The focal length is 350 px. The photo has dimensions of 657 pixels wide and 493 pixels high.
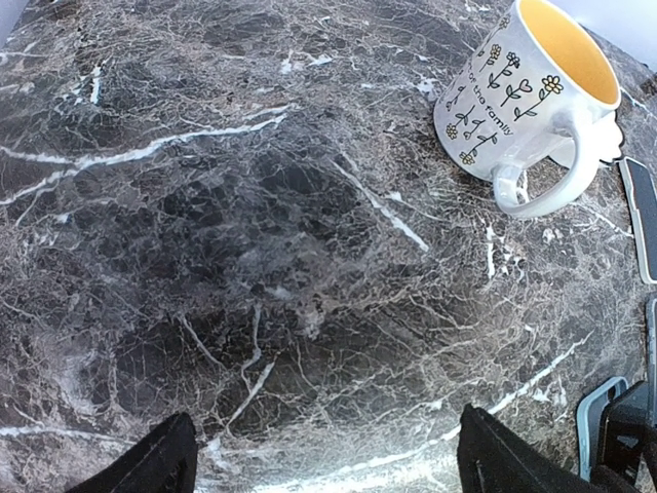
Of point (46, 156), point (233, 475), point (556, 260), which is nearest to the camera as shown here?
point (233, 475)

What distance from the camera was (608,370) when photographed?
236 millimetres

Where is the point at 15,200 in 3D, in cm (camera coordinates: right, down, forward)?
(-21.1, -3.3, 18.0)

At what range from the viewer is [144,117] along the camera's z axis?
0.212m

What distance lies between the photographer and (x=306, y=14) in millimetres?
262

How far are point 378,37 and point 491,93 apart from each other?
139 mm

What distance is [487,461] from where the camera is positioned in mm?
73

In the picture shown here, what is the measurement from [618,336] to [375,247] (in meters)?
0.269

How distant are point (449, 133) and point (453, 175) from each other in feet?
0.106

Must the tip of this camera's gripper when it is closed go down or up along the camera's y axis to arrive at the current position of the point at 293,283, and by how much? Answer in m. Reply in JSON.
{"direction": "up", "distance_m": 0.033}

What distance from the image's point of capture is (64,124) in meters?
0.199

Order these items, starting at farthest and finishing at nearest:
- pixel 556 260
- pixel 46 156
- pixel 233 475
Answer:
1. pixel 556 260
2. pixel 46 156
3. pixel 233 475

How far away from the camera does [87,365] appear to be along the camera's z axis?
0.552 feet

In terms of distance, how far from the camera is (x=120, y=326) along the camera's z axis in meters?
0.178

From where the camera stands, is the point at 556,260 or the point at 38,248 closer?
the point at 38,248

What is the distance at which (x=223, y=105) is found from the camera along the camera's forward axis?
225mm

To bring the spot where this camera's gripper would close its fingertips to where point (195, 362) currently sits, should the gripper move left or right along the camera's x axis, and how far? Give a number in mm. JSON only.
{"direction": "left", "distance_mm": 72}

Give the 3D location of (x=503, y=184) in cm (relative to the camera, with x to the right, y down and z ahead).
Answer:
(12.6, -4.4, 21.6)

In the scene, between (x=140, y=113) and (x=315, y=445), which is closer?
(x=315, y=445)

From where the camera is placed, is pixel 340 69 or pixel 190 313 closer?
pixel 190 313

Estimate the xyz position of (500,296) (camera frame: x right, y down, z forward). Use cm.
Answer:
(12.9, 3.4, 22.9)

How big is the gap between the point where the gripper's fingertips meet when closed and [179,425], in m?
0.042

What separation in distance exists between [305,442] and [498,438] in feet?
0.461

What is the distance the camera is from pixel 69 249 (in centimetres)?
18.2

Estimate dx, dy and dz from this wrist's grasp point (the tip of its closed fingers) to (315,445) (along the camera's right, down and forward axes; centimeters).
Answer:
(-0.5, 6.0, 9.0)

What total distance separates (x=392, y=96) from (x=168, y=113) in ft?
0.547

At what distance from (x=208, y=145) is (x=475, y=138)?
0.574ft
